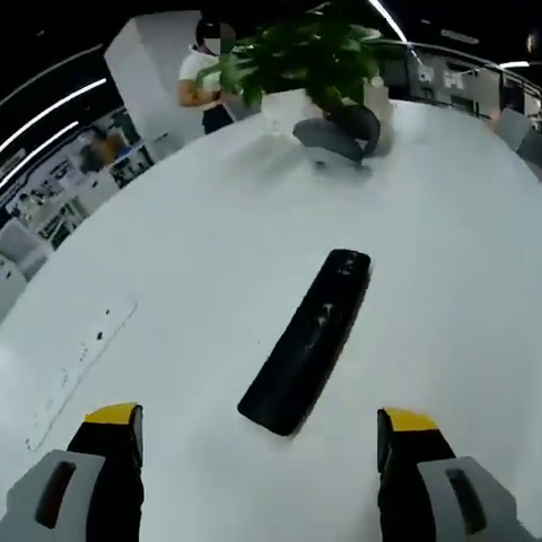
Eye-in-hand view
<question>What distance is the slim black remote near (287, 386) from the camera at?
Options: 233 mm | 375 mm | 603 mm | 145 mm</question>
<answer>145 mm</answer>
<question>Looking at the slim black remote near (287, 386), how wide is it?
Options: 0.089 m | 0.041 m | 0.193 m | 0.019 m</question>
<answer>0.041 m</answer>
